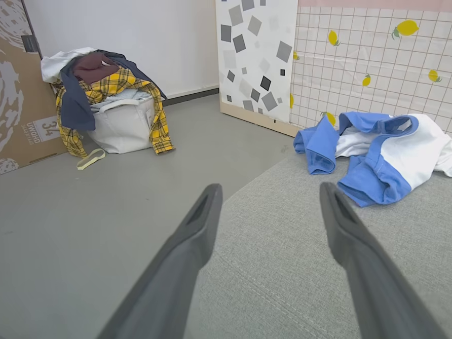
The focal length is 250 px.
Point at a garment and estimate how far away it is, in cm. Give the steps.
Position in the image: (93, 67)
Opposite edges: (75, 75), (110, 59)
Span in pixels = √((110 − 75)² + (75 − 59)²) = 38 px
Real span ≈ 14.9 cm
Depth = focal length × real span / span in pixels = 250 × 14.9 / 38 = 98.0 cm
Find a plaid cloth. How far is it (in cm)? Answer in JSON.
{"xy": [121, 80], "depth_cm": 101.9}
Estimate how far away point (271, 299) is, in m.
0.243
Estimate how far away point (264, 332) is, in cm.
22.9
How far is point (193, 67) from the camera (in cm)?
177.0
